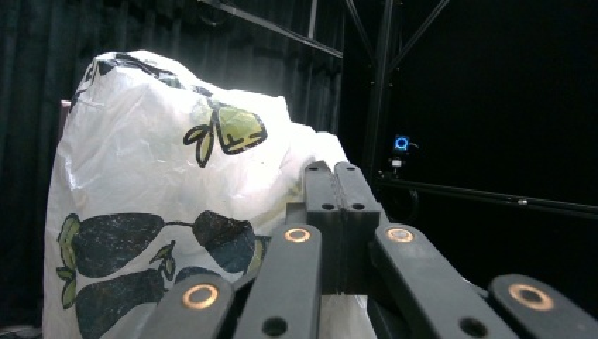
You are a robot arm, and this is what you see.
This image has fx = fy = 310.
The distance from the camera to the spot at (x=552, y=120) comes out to 101 cm.
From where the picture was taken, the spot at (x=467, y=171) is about 125 cm away.
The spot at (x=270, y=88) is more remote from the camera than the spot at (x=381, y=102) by 70 cm.
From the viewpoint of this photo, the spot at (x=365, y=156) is 159 cm away.
